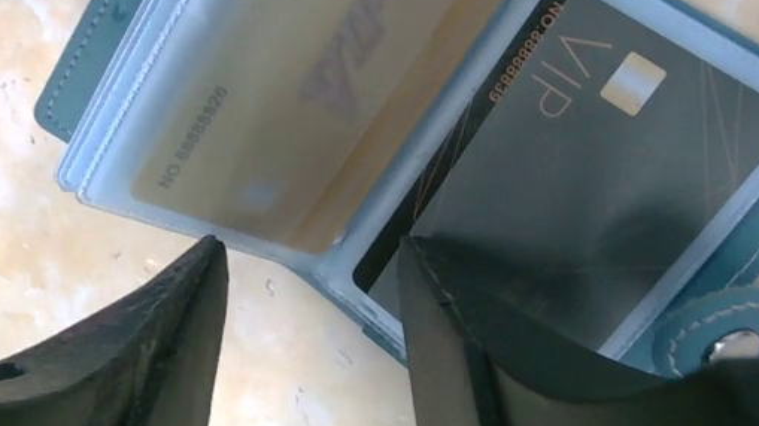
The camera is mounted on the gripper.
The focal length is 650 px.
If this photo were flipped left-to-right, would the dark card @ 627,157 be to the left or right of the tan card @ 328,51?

left

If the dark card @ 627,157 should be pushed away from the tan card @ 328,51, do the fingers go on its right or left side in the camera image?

left

